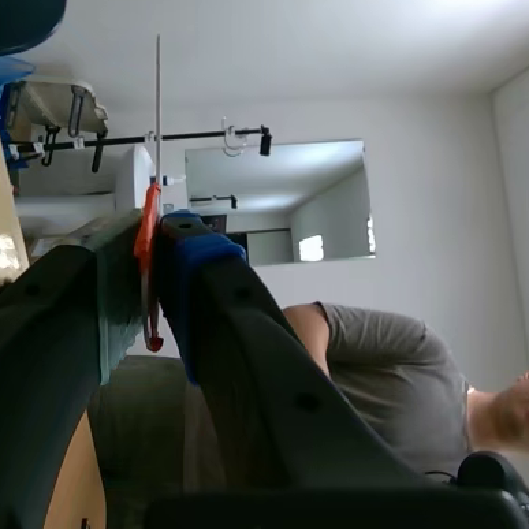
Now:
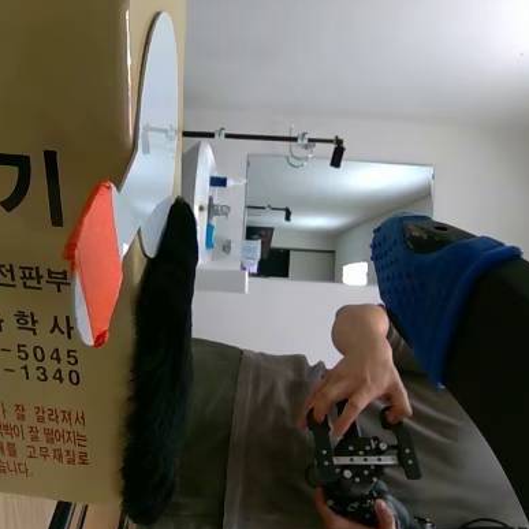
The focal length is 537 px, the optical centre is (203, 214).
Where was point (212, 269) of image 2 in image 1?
hidden
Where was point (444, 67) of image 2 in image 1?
[357, 46]
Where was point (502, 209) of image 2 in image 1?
[431, 173]
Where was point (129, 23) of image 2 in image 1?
out of view
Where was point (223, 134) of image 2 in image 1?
[152, 137]
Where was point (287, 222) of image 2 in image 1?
[235, 208]
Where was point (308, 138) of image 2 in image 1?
[235, 131]
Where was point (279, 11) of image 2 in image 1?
[191, 11]
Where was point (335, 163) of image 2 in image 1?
[264, 151]
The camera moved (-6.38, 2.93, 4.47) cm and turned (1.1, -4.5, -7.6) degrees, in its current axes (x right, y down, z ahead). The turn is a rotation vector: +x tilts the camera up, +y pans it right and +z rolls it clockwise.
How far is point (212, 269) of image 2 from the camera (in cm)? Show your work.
In image 1: hidden, so can't triangulate
Depth by eye ~ 224.9 cm
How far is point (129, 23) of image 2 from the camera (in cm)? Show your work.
In image 1: out of view, so can't triangulate
Depth by eye ~ 11.1 cm
